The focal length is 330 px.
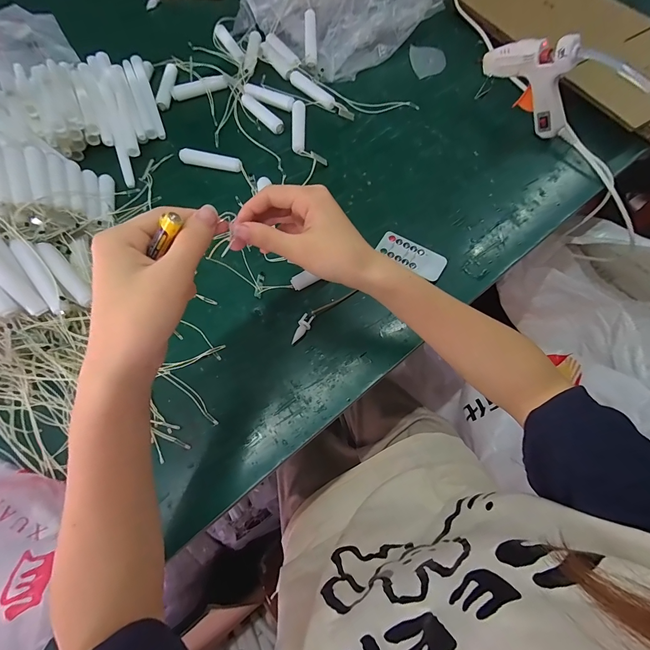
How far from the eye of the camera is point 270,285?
406mm

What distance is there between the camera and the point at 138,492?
0.235 meters

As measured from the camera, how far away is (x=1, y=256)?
344mm

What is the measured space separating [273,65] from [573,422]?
2.101 ft

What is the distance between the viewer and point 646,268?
0.680 meters

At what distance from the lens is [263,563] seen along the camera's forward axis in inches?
24.80

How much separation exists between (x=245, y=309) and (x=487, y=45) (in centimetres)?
56.5

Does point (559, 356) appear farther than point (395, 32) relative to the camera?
Yes

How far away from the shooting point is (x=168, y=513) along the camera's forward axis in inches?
12.85

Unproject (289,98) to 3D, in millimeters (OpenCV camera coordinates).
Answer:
(-54, -347, 511)

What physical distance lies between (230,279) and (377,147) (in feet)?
0.932

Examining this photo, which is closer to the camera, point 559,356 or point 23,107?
point 23,107

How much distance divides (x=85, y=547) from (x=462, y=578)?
25.6cm

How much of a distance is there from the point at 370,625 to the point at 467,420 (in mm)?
479

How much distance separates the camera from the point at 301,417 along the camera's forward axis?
352 mm

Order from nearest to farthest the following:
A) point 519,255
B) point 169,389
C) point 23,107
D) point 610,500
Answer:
point 610,500
point 169,389
point 519,255
point 23,107

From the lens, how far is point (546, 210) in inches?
17.20

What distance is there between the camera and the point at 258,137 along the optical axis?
0.505 metres

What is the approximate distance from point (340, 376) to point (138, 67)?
23.19 inches

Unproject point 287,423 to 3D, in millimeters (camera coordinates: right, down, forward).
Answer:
(-40, 104, 351)

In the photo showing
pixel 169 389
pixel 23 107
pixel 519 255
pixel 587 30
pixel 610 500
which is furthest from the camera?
pixel 587 30

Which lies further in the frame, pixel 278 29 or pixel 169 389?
pixel 278 29

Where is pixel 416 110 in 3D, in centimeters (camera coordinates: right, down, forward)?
(14.1, -33.2, 51.5)
